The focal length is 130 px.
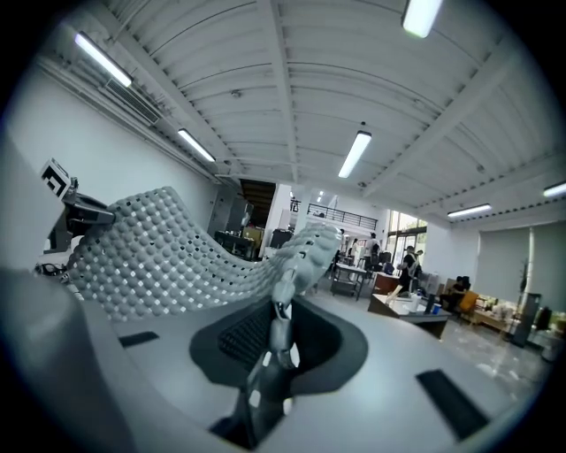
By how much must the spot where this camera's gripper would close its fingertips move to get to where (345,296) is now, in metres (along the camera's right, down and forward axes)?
(1.506, 1.647, 2.838)

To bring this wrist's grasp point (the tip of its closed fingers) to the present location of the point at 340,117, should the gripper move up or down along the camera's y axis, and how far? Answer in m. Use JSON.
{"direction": "up", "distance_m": 1.519}

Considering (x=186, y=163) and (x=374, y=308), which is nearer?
(x=374, y=308)

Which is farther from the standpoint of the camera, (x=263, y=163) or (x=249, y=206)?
(x=249, y=206)

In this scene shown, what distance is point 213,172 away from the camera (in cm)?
382.8

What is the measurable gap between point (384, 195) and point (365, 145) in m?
2.429

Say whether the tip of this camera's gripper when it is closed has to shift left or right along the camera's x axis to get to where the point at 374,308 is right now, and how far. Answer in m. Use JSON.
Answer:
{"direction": "right", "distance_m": 0.880}

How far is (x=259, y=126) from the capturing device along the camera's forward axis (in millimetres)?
1908

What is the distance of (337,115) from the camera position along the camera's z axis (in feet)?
4.504

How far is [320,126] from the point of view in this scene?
5.434 ft

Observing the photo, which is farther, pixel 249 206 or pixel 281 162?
pixel 249 206

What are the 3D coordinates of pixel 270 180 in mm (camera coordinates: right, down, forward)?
(-405, -1328, 3529)

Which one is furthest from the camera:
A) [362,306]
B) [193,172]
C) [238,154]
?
[193,172]

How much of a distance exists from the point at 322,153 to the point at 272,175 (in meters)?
1.598

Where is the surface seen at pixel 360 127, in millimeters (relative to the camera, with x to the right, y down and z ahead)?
(1040, -1388, 1440)

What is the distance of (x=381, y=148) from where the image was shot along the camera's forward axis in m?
1.646

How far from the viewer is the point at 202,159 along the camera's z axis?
3221 millimetres

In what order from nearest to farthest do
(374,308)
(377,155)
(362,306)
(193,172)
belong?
(374,308), (377,155), (362,306), (193,172)

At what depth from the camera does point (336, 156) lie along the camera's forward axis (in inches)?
88.15

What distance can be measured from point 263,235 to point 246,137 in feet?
8.054

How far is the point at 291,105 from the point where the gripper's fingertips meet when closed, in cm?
203.7

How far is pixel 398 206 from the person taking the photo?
307.1cm

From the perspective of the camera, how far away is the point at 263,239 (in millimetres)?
3702

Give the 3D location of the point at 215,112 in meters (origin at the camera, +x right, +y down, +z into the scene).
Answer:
(-1.132, -1.883, 1.623)

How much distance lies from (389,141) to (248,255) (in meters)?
3.750

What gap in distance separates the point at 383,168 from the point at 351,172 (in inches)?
27.13

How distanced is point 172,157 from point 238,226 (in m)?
2.651
